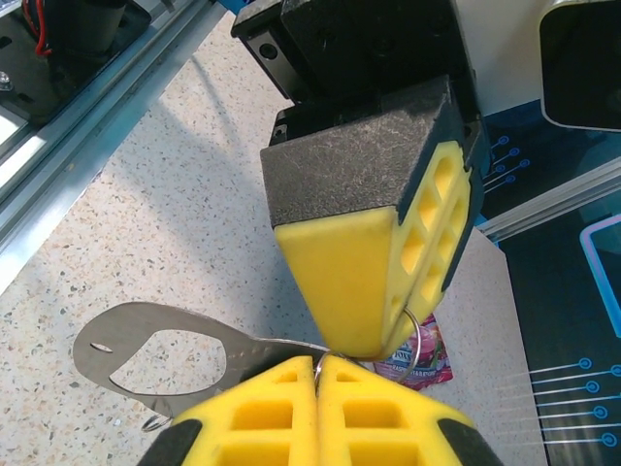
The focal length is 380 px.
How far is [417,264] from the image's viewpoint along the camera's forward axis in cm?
10.1

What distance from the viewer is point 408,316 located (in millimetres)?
105

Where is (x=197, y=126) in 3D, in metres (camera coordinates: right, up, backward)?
(-0.119, 0.115, -0.394)

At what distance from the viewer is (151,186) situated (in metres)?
0.330

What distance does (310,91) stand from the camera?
0.426ft

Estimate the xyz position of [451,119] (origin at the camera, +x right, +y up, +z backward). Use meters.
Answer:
(0.037, 0.031, -0.101)

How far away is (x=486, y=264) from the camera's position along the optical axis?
0.727m

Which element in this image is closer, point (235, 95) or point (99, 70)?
point (99, 70)

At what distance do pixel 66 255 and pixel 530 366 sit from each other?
2.342 ft

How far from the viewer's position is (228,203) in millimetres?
377

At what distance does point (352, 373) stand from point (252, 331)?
265mm

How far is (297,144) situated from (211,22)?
468 mm

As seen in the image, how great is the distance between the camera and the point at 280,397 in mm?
71

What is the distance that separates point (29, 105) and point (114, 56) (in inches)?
4.17

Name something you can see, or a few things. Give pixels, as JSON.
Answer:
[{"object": "keyring", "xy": [160, 352]}]

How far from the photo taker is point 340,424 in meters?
0.062

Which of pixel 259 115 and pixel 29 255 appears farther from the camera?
pixel 259 115

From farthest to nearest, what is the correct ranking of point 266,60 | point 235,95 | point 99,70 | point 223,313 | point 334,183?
point 235,95
point 99,70
point 223,313
point 266,60
point 334,183
